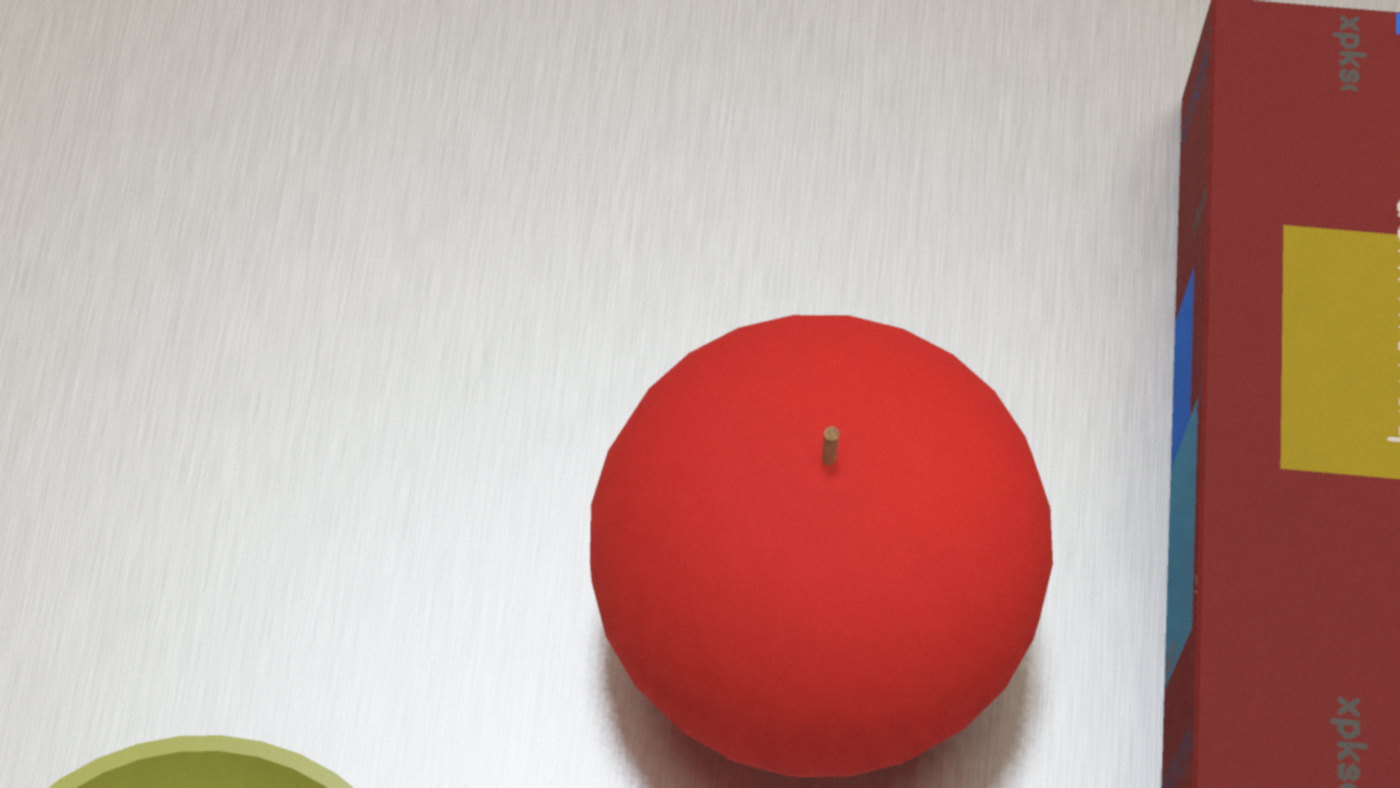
(1) Depth to pixel column 1356, row 214, please.
Solution: 0.551 meters
(2) Depth to pixel column 765, row 612, please.
Solution: 0.487 meters
(3) Depth to pixel column 727, row 318, please.
Solution: 0.587 meters
(4) Depth to pixel column 846, row 553, please.
Solution: 0.485 meters
(5) Depth to pixel column 454, row 383, please.
Solution: 0.580 meters
(6) Depth to pixel column 580, row 546, please.
Solution: 0.566 meters
(7) Find the distance between pixel column 1334, row 493 and the camera.
Solution: 0.527 meters
